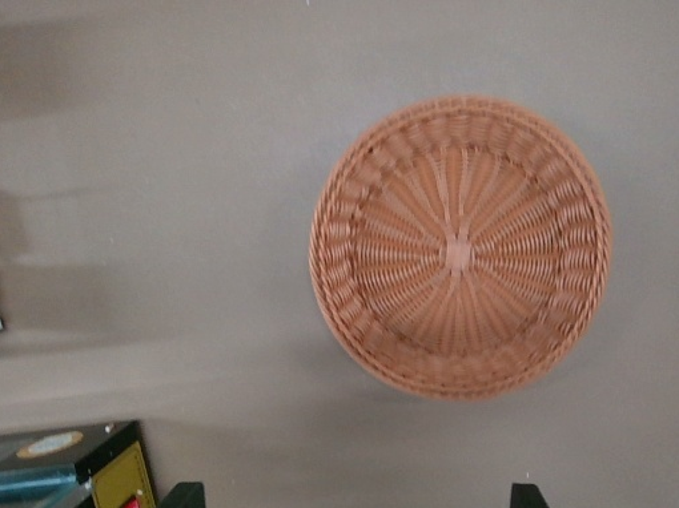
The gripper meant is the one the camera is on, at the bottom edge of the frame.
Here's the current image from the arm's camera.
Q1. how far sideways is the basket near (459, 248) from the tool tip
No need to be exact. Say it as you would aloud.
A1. right by eight centimetres

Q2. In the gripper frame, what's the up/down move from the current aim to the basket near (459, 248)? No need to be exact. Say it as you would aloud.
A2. up by seven centimetres

